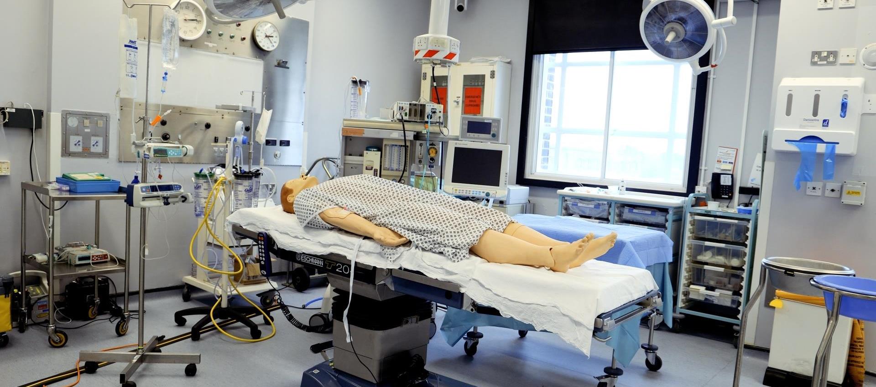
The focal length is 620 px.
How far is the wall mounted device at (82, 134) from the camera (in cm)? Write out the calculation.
Opposite edges: (61, 133), (109, 133)
Physical span ≈ 29.1 cm
Span in pixels = 109 - 61 = 48 px
Depth = focal length × physical span / span in pixels = 620 × 29.1 / 48 = 375.9 cm
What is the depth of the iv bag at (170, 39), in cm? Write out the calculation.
Opposite edges: (170, 8), (170, 69)
Physical span ≈ 37.7 cm
Span in pixels = 69 - 8 = 61 px
Depth = focal length × physical span / span in pixels = 620 × 37.7 / 61 = 383.2 cm
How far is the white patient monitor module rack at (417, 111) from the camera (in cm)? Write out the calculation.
Opposite edges: (392, 110), (443, 113)
Physical span ≈ 30.1 cm
Span in pixels = √((443 - 392)² + (113 - 110)²) = 51 px
Depth = focal length × physical span / span in pixels = 620 × 30.1 / 51 = 365.9 cm
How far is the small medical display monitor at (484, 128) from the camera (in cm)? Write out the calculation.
Opposite edges: (460, 127), (503, 131)
Physical span ≈ 28.4 cm
Span in pixels = √((503 - 460)² + (131 - 127)²) = 43 px
Depth = focal length × physical span / span in pixels = 620 × 28.4 / 43 = 409.5 cm
